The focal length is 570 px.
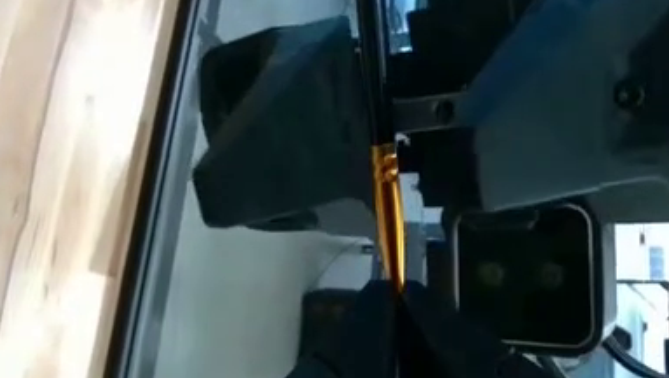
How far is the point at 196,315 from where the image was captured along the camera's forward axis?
214.1cm

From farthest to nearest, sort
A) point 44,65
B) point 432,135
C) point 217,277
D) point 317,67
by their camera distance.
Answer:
point 217,277 > point 44,65 > point 432,135 > point 317,67

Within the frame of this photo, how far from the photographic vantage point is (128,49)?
1.996 feet

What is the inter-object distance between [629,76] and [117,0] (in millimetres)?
587

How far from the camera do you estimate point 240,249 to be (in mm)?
2423

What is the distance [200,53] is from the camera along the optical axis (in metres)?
0.707

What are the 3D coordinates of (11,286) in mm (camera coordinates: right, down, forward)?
(-266, 80, 471)

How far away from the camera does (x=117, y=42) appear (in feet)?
1.944

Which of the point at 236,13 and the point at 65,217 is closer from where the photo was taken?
the point at 65,217

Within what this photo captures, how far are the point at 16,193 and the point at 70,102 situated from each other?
0.336ft

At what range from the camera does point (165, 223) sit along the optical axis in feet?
2.065

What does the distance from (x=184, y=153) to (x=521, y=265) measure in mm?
555

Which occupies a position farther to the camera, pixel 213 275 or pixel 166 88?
pixel 213 275

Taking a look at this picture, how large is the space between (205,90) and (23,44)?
38.2 centimetres

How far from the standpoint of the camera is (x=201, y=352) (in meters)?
2.163

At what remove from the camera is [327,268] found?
3329 millimetres

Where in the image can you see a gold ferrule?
(386, 217)

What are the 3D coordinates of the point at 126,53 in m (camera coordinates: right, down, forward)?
(-0.216, -0.141, 0.606)
